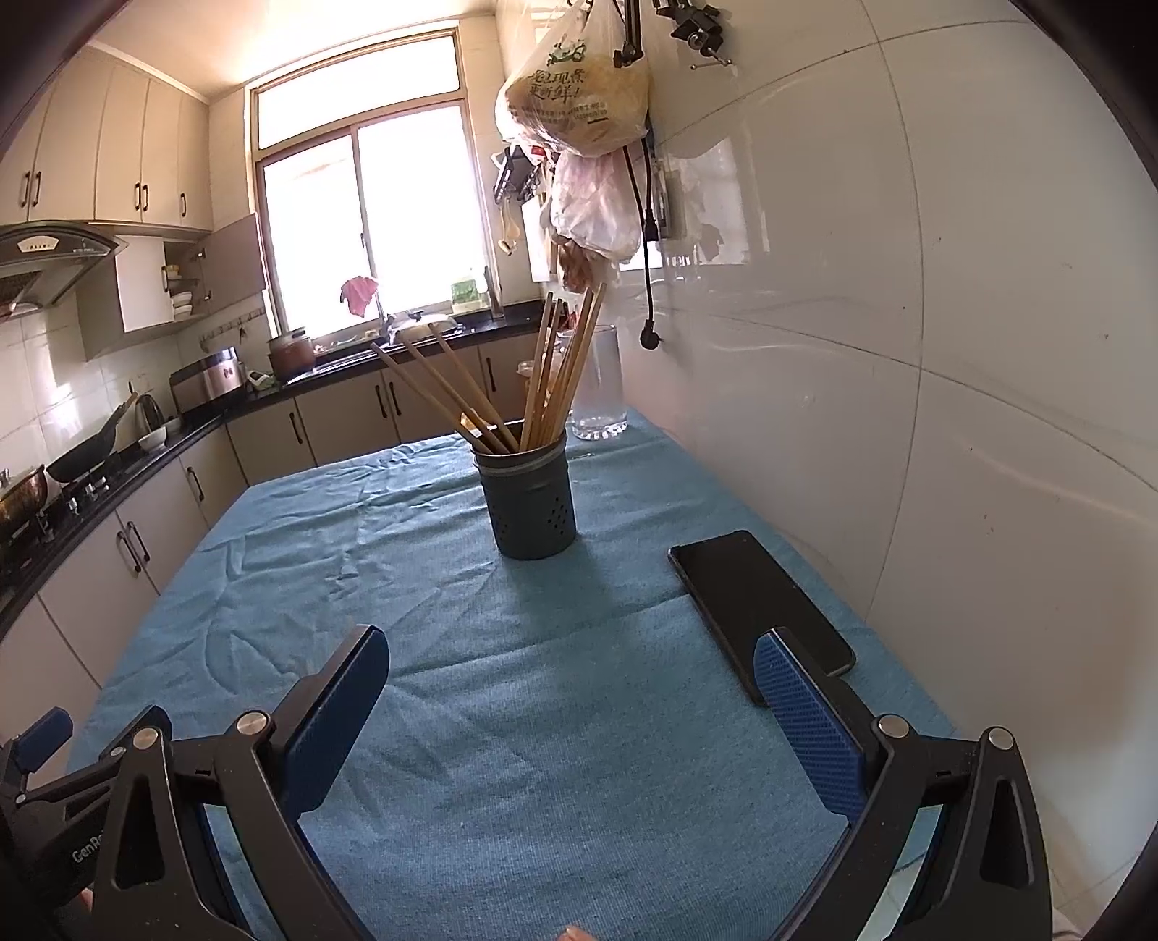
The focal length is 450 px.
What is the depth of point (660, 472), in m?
0.499
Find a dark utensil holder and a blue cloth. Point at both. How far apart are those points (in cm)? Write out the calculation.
Dark utensil holder: pixel (525, 488), depth ≈ 35.0 cm
Blue cloth: pixel (561, 756), depth ≈ 21.4 cm
Difference in the image plane ≈ 15.2 cm
Depth difference = 35.0 − 21.4 = 13.6 cm
Total distance = √(difference in the image plane² + depth difference²) = √(15.2² + 13.6²) = 20.4 cm
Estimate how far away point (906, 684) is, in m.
0.201
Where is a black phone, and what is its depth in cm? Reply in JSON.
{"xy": [742, 589], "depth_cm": 29.7}
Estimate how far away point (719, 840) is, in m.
0.155
